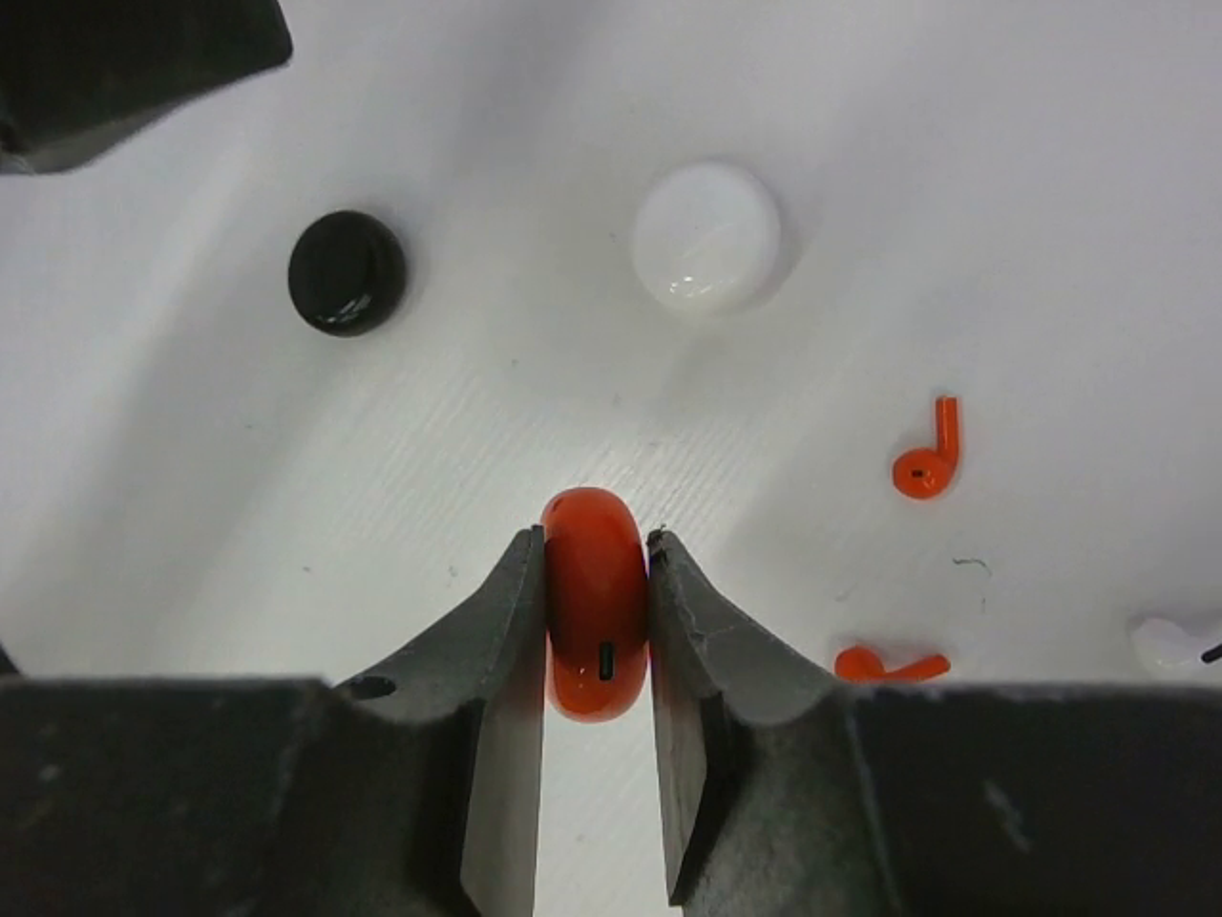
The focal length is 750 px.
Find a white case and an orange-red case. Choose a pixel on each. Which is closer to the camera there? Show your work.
White case: pixel (709, 237), depth: about 23.4 cm
Orange-red case: pixel (596, 640), depth: about 13.5 cm
Compare the depths: 13.5 < 23.4
Answer: orange-red case
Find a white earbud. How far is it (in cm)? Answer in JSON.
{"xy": [1175, 640], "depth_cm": 19.9}
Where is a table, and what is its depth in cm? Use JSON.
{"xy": [478, 440], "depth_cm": 27.9}
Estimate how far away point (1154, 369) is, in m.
0.209
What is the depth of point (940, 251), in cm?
23.0
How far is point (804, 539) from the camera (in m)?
0.239
